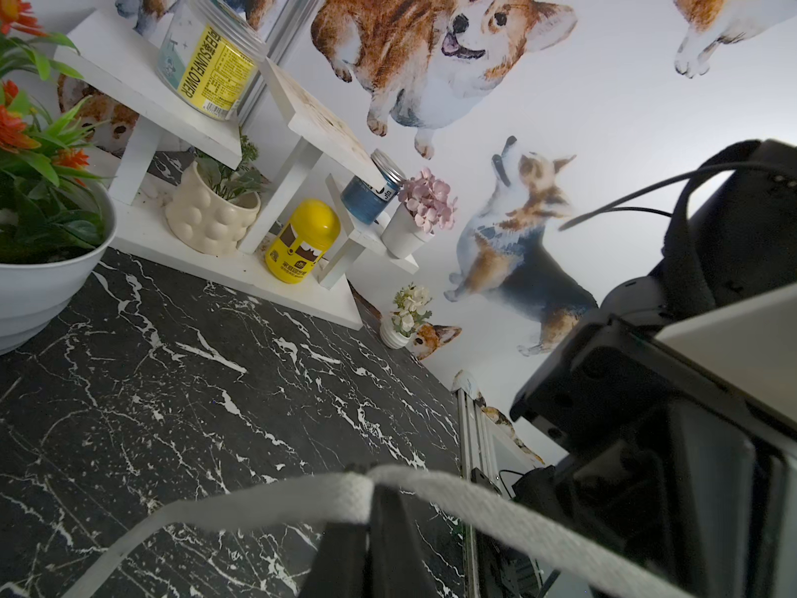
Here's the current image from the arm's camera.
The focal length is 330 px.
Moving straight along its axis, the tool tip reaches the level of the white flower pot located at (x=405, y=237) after 40.7 centimeters.
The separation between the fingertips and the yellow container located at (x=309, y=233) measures 42.0 centimeters.
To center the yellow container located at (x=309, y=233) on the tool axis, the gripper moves 8.8 centimeters left and 6.0 centimeters down.
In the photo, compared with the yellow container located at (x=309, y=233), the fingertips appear lower.
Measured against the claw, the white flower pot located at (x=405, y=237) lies right.
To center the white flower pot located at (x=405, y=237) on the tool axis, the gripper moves 5.1 centimeters right and 6.7 centimeters down.
